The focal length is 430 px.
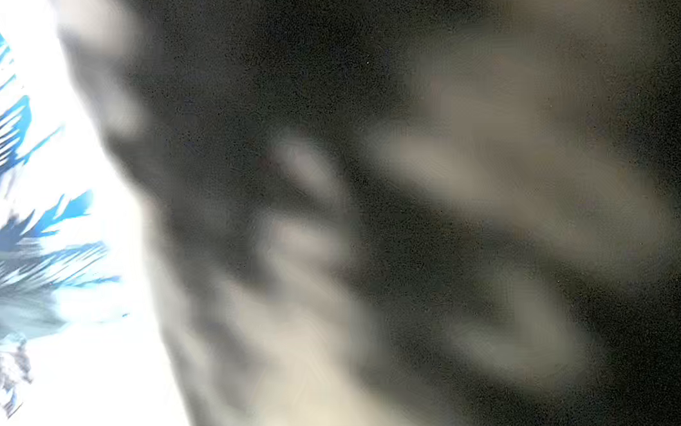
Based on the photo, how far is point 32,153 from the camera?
8.60 inches

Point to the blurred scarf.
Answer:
[405, 270]

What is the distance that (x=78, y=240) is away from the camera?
0.252 metres

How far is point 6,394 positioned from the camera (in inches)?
11.10

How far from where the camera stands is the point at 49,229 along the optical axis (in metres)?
0.240

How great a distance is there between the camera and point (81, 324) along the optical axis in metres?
0.282

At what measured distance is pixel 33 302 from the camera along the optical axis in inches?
10.13
